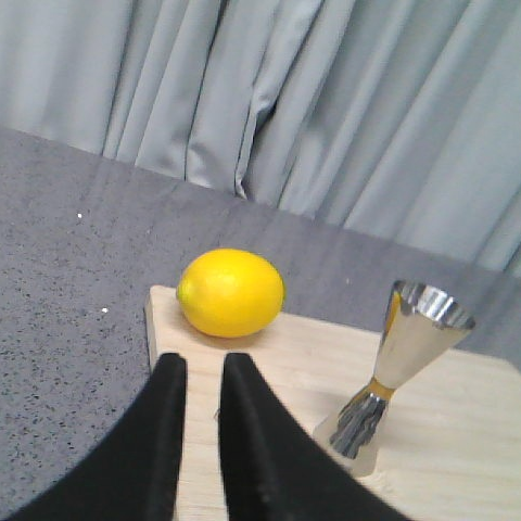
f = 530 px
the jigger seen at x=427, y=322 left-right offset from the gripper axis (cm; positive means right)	11.7
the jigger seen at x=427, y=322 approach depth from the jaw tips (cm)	14.9
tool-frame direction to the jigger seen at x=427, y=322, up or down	down
